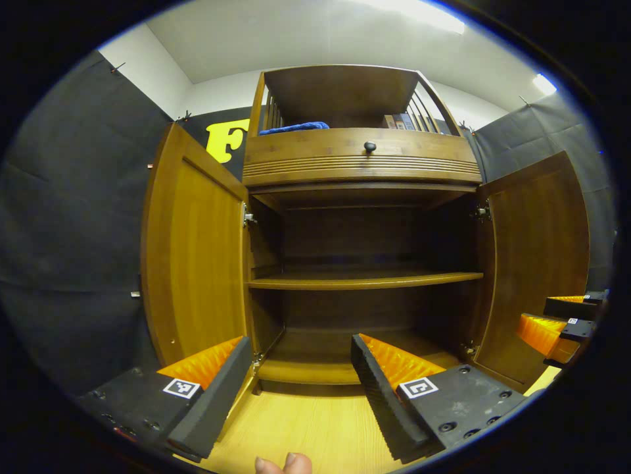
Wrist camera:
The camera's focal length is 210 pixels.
The spot at pixel (194, 121) sits 100 centimetres from the camera.
The range from the camera to the spot at pixel (231, 90) is 108 centimetres.
By my estimate, the spot at pixel (195, 212) is 24 centimetres from the camera.
A straight line from the spot at pixel (194, 121) to the spot at pixel (171, 372) would be 150 centimetres long.
